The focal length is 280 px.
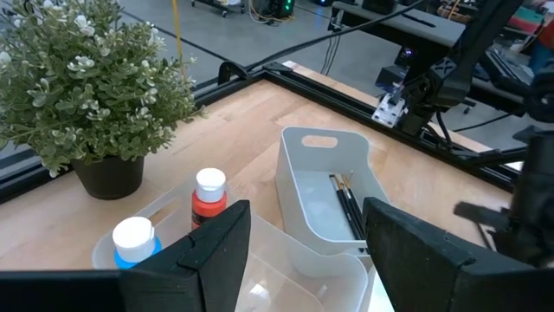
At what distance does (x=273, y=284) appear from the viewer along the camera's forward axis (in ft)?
0.995

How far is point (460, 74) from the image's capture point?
0.501 meters

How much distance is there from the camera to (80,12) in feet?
0.732

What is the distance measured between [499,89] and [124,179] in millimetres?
1060

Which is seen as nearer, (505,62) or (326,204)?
(326,204)

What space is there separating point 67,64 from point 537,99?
501 mm

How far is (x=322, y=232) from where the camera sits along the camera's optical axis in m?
0.374

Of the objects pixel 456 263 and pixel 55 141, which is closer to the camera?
pixel 456 263

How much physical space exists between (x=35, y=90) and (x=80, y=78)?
1.22 inches

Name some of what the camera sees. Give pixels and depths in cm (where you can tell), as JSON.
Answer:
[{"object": "clear tray", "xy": [286, 269]}, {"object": "potted plant", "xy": [82, 78], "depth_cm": 20.9}]

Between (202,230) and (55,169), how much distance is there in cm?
20.1

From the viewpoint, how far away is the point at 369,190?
41.3 cm

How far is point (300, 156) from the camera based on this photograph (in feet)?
1.493

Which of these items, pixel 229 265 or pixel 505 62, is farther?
pixel 505 62

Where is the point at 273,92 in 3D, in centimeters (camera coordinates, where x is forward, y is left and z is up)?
(68.1, 1.3, 16.1)

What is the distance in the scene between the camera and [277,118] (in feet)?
1.935

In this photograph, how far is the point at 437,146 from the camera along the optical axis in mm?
605

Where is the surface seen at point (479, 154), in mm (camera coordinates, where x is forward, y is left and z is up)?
(568, -411, 8)
